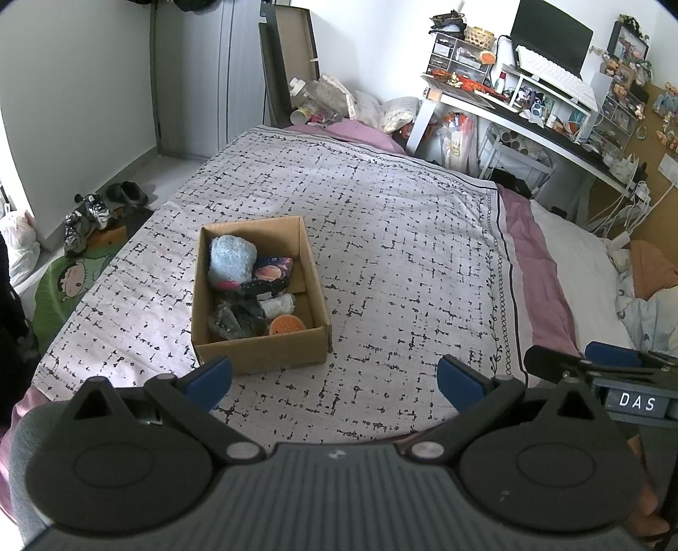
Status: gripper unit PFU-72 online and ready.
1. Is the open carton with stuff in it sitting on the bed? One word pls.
Yes
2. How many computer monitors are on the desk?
There is one monitor on the desk.
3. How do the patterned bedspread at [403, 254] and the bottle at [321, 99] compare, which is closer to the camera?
Of the two, the patterned bedspread at [403, 254] and the bottle at [321, 99], the one nearest the camera is the patterned bedspread.
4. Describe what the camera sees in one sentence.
A gripper faces a bed with a black-and-white patterned cover and an open box of assorted items on it, with a cluttered desk at the back right and shoes on the floor at the left.
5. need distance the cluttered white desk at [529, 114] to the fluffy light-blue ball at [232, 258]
As the crow flies, the cluttered white desk at [529, 114] to the fluffy light-blue ball at [232, 258] is 40.0 in.
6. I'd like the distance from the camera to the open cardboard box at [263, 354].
In this image, the depth of the open cardboard box at [263, 354] is roughly 13.4 in.
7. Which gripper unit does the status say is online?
Unit PFU-72
